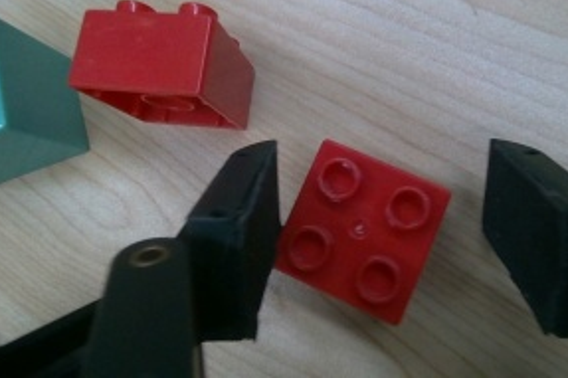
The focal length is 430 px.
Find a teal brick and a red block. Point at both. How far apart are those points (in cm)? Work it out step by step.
Teal brick: pixel (4, 101), depth ≈ 9.9 cm
Red block: pixel (359, 232), depth ≈ 9.3 cm
Offset in the image plane ≈ 8.7 cm
Depth offset = 9.9 − 9.3 = 0.6 cm
Distance = √(offset in the image plane² + depth offset²) = √(8.7² + 0.6²) = 8.7 cm
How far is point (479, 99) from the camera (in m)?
0.117
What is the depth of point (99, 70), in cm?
9.4
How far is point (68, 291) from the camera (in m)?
0.116
